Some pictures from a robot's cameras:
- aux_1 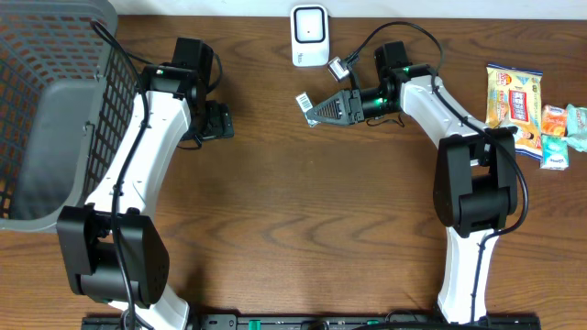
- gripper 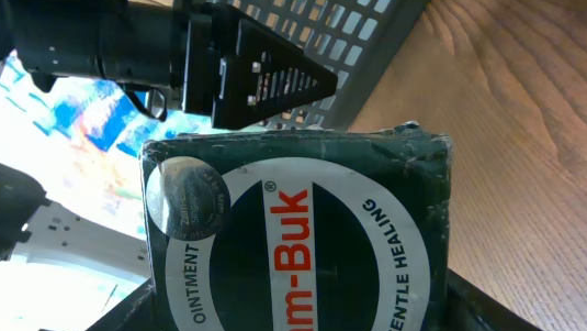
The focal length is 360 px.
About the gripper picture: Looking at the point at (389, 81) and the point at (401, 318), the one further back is the point at (389, 81).
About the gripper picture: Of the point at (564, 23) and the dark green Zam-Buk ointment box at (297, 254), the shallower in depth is the dark green Zam-Buk ointment box at (297, 254).
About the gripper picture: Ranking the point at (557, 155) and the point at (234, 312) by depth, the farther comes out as the point at (557, 155).
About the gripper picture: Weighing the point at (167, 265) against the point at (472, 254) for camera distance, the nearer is the point at (167, 265).
